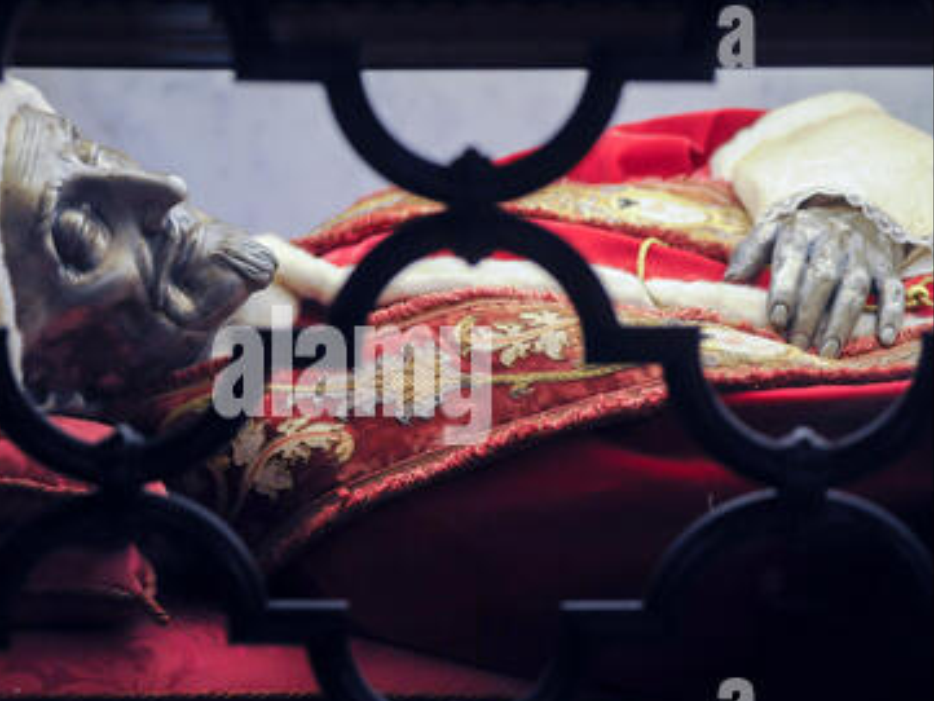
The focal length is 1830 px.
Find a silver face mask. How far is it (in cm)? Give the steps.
Location: (112, 267)
Endpoints: (19, 112), (174, 368)
Apparent size = √((174 - 19)² + (368 - 112)²) = 299 px
Real size ≈ 21.3 cm
Depth = focal length · real size / apparent size = 1830 · 21.3 / 299 = 130.4 cm
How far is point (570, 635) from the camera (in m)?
0.88
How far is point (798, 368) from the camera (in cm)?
110.9
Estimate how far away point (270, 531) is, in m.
1.18
